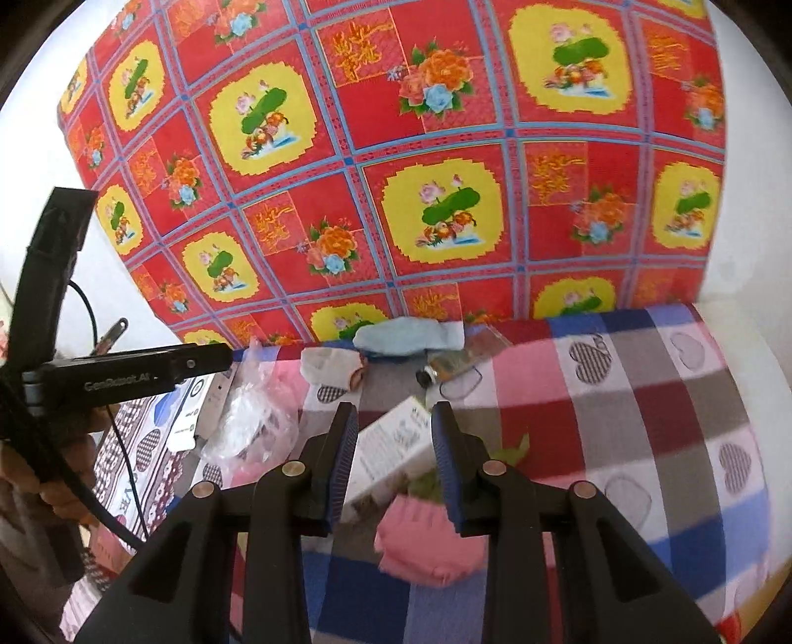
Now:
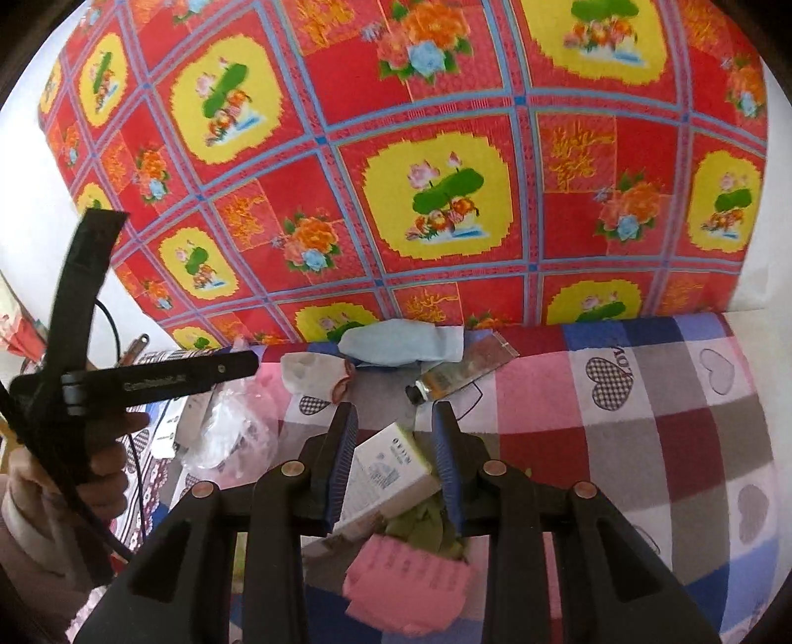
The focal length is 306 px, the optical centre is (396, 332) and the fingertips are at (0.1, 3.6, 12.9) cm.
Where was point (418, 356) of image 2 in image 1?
[425, 345]
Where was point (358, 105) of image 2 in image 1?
[381, 133]
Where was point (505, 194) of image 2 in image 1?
[497, 208]
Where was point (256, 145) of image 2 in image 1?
[289, 161]
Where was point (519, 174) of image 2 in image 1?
[509, 191]
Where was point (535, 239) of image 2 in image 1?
[522, 244]
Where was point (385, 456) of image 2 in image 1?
[407, 423]
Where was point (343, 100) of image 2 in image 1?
[369, 128]
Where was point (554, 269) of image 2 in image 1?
[538, 269]
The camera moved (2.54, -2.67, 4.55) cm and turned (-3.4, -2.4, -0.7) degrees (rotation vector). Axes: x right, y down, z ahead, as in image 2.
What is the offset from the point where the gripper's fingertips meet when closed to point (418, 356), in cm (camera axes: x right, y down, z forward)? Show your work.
In image 1: (425, 345)
Lens distortion: small
With the camera's turn undone = (425, 345) rotated by (3.4, 2.4, 0.7) degrees = (438, 327)
Parallax in y = 327 − 356 = -29 px
Pixels from centre = 327 − 332 = -5 px
Depth = (focal length × move down − pixels from centre × move ahead) ÷ parallax = (306 × (-2.67) − (-5) × 4.55) ÷ (-29) = (-817.02 − (-22.75)) ÷ (-29) = -794.27 ÷ (-29) = 27.4 cm
Right of the camera = (x − centre x) × depth ÷ focal length = (418 − 396) × 27.4 ÷ 306 = 2.0 cm
Down from the camera = (y − centre y) × depth ÷ focal length = (356 − 332) × 27.4 ÷ 306 = 2.1 cm
From the fingertips = (right, down, depth) − fingertips = (2.0, 2.1, 27.4) − (0.1, 3.6, 12.9) = (1.9, -1.5, 14.5) cm
Between the fingers? no
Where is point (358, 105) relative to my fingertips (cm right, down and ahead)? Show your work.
In image 1: (381, 133)
Lens distortion: too large to triangulate
Estimated depth ≈ 17.1 cm
Right of the camera ≈ -2.7 cm
Down from the camera ≈ -16.1 cm
From the fingertips = (right, down, depth) − fingertips = (-2.7, -16.1, 17.1) − (0.1, 3.6, 12.9) = (-2.8, -19.7, 4.2) cm
Between the fingers? no
